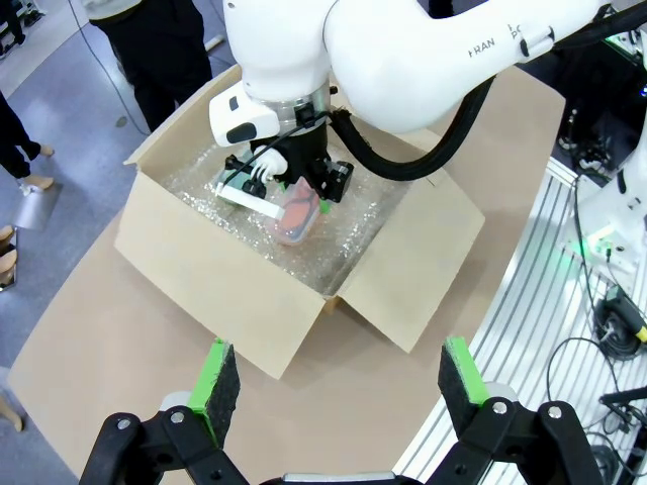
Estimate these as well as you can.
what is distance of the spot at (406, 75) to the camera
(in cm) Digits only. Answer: 24.0
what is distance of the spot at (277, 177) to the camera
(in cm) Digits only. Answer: 41.2
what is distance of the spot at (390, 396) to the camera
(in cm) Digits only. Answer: 47.0
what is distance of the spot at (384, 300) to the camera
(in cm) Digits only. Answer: 43.8
